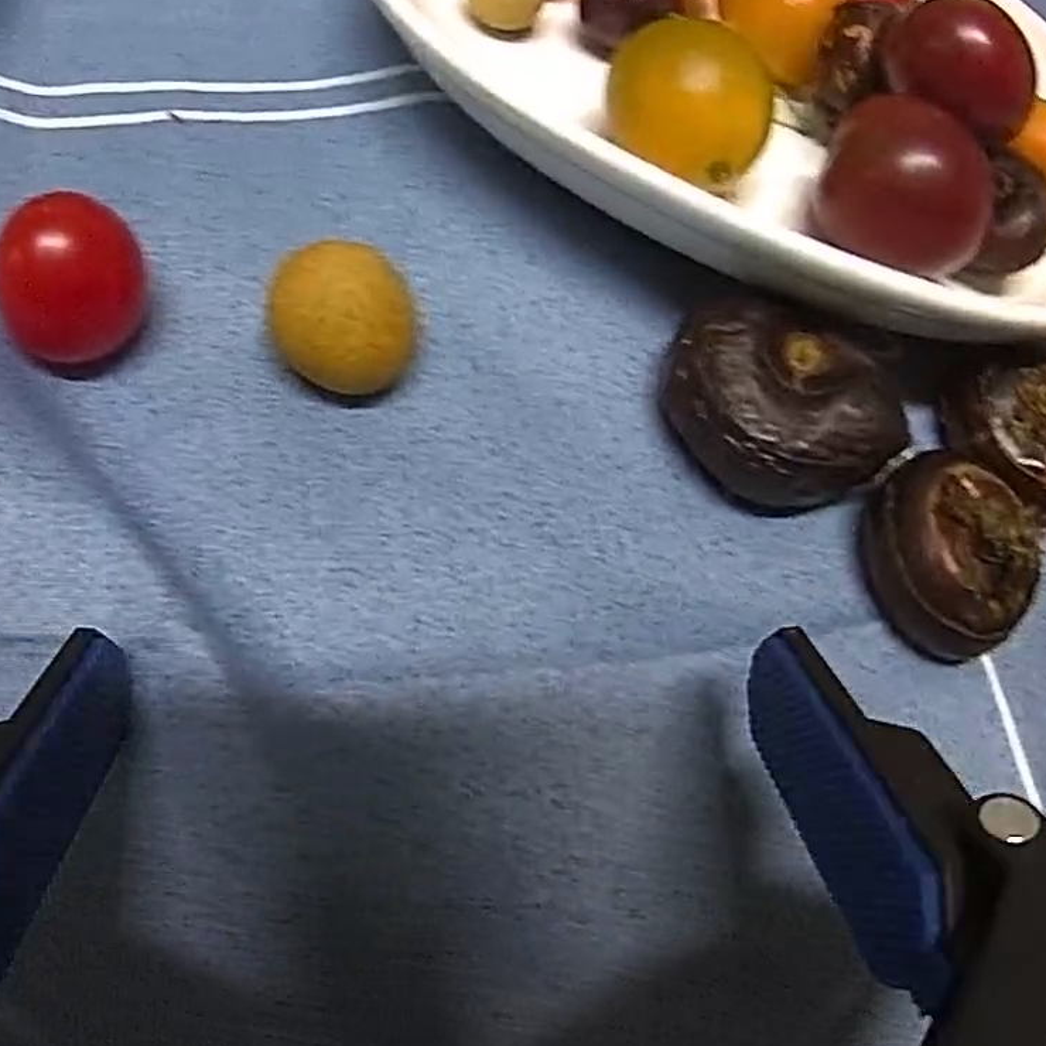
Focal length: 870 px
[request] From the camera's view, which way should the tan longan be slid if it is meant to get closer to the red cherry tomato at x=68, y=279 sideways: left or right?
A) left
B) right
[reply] A
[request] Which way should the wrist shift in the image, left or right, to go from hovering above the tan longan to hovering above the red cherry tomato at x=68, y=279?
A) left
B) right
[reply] A
